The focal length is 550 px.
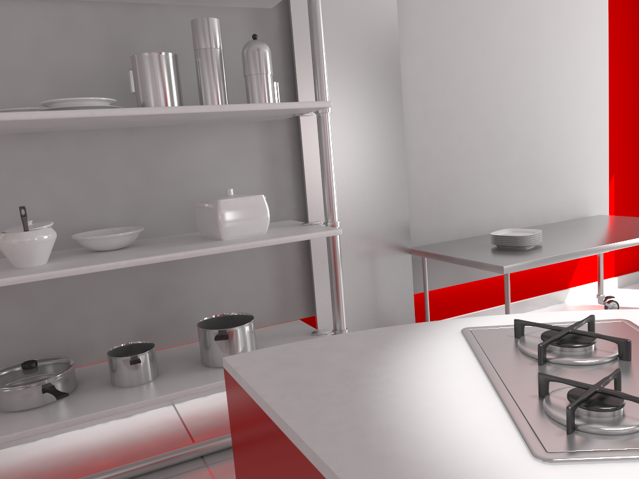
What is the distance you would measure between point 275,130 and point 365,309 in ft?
3.43

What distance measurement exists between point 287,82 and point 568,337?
2.11 meters

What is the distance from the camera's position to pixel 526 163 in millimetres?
3435

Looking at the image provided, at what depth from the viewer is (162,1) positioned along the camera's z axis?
233 cm

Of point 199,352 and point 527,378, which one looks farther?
point 199,352

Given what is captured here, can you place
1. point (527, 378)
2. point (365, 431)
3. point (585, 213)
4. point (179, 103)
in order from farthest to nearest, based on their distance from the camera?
1. point (585, 213)
2. point (179, 103)
3. point (527, 378)
4. point (365, 431)

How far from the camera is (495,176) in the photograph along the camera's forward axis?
3.34m

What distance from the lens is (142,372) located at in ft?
6.93

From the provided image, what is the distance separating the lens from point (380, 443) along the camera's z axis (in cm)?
66

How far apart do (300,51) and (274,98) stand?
441 mm

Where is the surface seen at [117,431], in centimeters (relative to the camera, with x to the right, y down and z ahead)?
(-97, 92, 265)

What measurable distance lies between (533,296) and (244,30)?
274 centimetres

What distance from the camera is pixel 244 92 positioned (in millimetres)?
2610

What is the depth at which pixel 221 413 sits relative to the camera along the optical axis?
2.74 metres

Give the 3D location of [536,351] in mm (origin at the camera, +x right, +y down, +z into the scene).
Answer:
(340, 176, 867)

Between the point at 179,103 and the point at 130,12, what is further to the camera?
the point at 130,12

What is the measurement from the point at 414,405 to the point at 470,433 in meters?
0.10

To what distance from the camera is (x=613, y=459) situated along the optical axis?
1.90 ft

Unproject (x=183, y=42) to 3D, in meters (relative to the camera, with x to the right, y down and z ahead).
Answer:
(-0.60, -0.88, 2.47)

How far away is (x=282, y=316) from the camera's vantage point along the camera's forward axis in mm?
2811

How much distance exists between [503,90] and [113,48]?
86.1 inches

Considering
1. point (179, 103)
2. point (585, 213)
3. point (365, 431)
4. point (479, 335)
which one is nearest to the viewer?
point (365, 431)

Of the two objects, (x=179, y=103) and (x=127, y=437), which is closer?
(x=179, y=103)
